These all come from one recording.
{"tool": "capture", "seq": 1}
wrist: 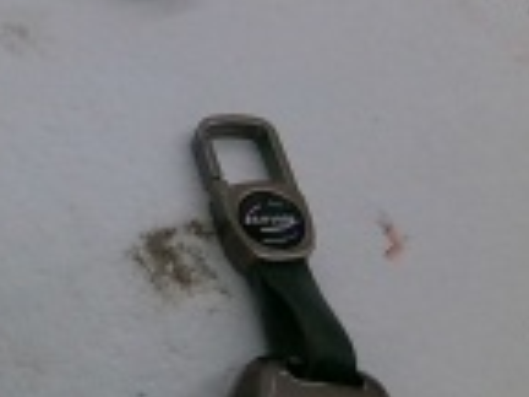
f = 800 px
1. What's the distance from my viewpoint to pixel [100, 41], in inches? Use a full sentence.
Pixel [100, 41] sits 8.2 inches from the camera.
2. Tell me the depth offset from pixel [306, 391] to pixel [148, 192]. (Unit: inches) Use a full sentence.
Pixel [148, 192] is more remote from the camera than pixel [306, 391] by 1.2 inches.
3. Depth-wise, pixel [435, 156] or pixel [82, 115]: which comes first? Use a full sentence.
Between pixel [435, 156] and pixel [82, 115], the one that comes first in depth is pixel [82, 115].
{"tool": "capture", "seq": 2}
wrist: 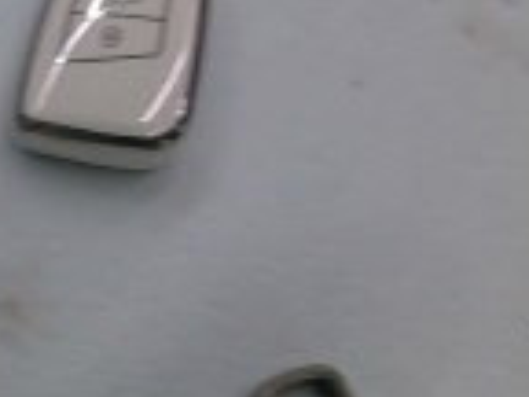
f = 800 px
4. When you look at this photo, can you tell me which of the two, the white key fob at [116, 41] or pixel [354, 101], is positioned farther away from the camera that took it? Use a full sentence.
As for the white key fob at [116, 41] and pixel [354, 101], the farther away is pixel [354, 101].
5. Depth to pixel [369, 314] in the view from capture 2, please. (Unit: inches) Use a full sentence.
The range from the camera to pixel [369, 314] in the view from capture 2 is 7.4 inches.
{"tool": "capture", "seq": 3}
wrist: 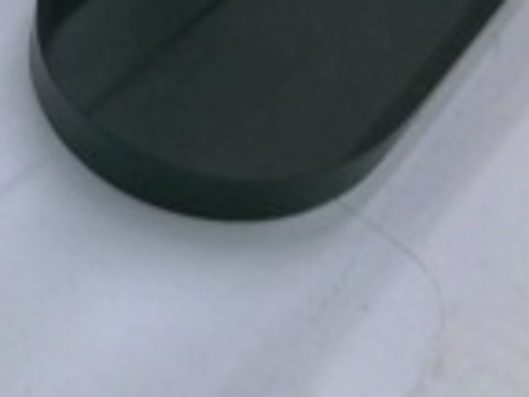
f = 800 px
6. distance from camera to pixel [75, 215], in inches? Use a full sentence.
The depth at pixel [75, 215] is 10.8 inches.
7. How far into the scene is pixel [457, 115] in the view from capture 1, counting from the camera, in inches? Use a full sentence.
Pixel [457, 115] in the view from capture 1 has a depth from the camera of 9.5 inches.
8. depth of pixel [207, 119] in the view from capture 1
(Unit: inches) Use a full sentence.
The camera sees pixel [207, 119] in the view from capture 1 at a depth of 8.0 inches.
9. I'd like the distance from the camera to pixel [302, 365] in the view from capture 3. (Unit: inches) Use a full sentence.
From the lens, pixel [302, 365] in the view from capture 3 is about 10.5 inches away.
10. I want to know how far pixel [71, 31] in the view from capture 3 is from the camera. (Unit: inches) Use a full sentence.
The camera's distance to pixel [71, 31] in the view from capture 3 comes out to 12.3 inches.
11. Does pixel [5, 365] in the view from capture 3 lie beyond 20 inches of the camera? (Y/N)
N
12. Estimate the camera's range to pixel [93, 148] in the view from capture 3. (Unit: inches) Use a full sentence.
The camera's distance to pixel [93, 148] in the view from capture 3 comes out to 10.8 inches.
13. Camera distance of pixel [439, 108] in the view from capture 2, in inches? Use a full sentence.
In camera coordinates, pixel [439, 108] in the view from capture 2 has a depth of 8.4 inches.
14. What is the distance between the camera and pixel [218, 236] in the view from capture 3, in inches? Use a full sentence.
The photo places pixel [218, 236] in the view from capture 3 at a depth of 11.2 inches.
